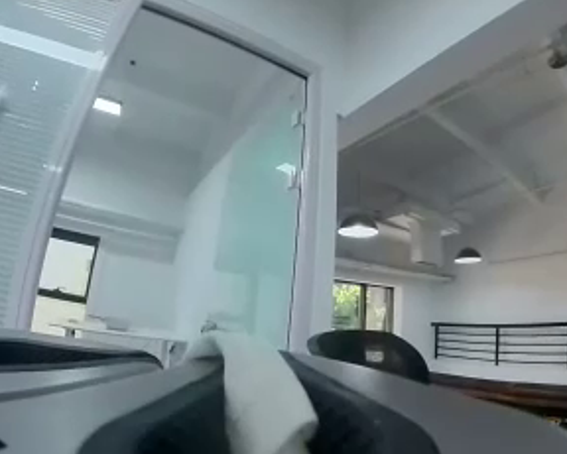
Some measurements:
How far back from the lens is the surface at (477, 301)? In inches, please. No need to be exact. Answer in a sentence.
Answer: The depth of the surface at (477, 301) is 216 in.
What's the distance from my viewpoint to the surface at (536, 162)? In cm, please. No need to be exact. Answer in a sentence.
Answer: The camera sees the surface at (536, 162) at a depth of 375 cm.
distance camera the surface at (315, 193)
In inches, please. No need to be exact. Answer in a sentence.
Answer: Seen from the camera, the surface at (315, 193) lies at a depth of 49 in.
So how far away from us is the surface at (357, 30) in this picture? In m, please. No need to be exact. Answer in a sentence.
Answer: Measured from the camera, the surface at (357, 30) is 1.52 m away.
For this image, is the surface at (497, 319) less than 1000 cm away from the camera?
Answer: Yes
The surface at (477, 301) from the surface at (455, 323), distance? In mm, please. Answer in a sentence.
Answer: From the surface at (477, 301) to the surface at (455, 323) it is 673 mm.
